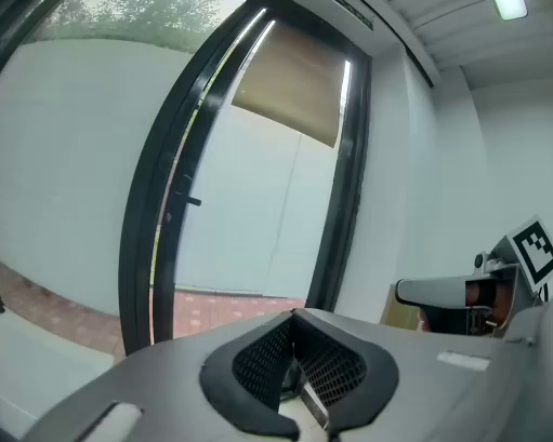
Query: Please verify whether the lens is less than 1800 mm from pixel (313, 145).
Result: Yes.
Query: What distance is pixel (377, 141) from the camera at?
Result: 792 mm.
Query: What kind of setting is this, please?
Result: Indoors, facing a glass door
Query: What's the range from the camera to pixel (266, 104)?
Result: 708 mm.
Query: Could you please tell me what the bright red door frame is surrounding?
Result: The door frame is actually black, and it surrounds a glass door.
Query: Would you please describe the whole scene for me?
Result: A wide, distorted view shows a black-framed glass door with a brownish panel across its upper part, beside a white wall. A black gripper sits at the bottom of the view, and a device with a black-and-white square marker is on the right. Outside the glass there are a white wall and reddish paving.
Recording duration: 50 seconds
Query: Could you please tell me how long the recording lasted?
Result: The recording lasted 50 seconds.
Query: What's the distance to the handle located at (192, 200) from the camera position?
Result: 609 mm.
